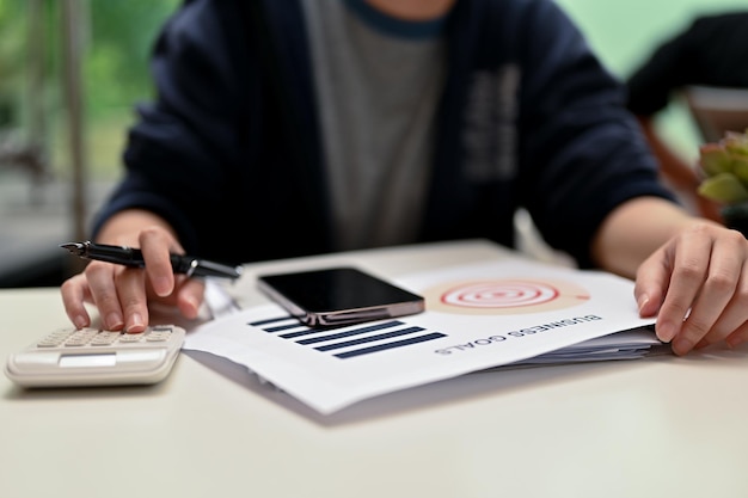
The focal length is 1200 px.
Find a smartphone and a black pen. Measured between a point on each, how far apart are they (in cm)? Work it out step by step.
Smartphone: pixel (338, 296), depth ≈ 90.9 cm
Black pen: pixel (139, 260), depth ≈ 89.9 cm
Offset in the image plane ≈ 15.2 cm
Depth offset = 90.9 - 89.9 = 1.0 cm
Distance = √(offset in the image plane² + depth offset²) = √(15.2² + 1.0²) = 15.2 cm
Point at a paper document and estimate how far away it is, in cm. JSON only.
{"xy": [439, 332], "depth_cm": 83.7}
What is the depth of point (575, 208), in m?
1.231
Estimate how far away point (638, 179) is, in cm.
120.0
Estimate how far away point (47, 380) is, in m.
0.777
